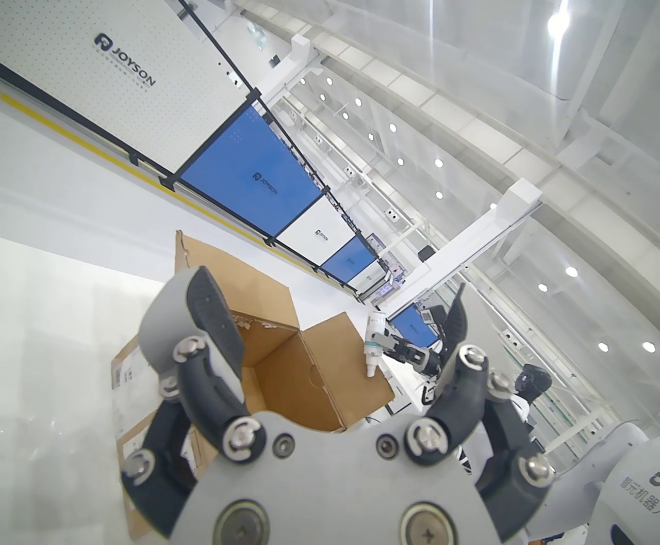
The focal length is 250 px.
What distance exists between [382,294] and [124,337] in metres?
6.320

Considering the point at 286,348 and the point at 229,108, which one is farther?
the point at 229,108

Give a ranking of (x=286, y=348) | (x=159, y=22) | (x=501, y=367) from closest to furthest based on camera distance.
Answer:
(x=501, y=367) < (x=286, y=348) < (x=159, y=22)

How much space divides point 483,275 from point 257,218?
6.399m

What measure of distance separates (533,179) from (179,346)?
19.494 ft

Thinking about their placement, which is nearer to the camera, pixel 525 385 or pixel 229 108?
pixel 525 385

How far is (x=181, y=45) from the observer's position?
61.04 inches

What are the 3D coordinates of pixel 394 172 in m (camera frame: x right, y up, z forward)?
(1.624, 2.834, 6.980)

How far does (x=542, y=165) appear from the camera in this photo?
4.400 metres

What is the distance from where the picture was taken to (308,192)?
10.211 ft

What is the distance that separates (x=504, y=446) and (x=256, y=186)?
294.7 centimetres

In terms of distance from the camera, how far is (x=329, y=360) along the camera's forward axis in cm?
54.8

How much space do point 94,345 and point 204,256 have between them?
207 millimetres

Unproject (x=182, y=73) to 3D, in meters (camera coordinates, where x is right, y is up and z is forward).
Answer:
(-1.116, 1.429, 1.665)

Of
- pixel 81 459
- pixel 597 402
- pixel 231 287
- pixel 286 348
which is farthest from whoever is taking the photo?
pixel 597 402

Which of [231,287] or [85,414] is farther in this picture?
[231,287]

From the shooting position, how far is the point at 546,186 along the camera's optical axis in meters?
4.303

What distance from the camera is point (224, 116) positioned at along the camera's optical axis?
201.2 centimetres

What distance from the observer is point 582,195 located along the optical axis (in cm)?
405.8

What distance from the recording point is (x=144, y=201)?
1765mm

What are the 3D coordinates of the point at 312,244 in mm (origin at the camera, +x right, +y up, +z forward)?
(-386, 450, 3979)

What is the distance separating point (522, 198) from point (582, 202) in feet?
3.299

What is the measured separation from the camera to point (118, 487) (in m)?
0.266
